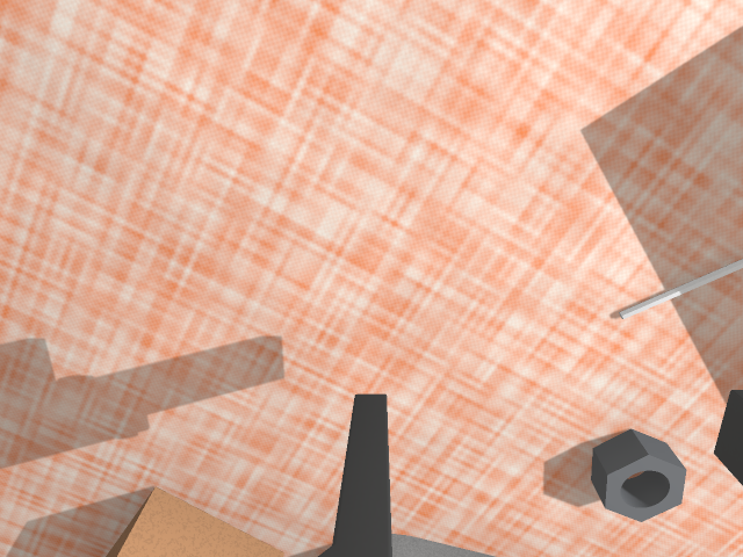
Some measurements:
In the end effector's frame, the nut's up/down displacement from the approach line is 4 inches down.
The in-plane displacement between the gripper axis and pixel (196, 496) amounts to 5 inches to the left and 4 inches down.
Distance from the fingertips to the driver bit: 5 inches.
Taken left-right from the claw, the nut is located 3 inches to the right.
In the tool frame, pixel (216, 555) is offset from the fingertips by 4 inches to the left, 5 inches down and 3 inches forward.
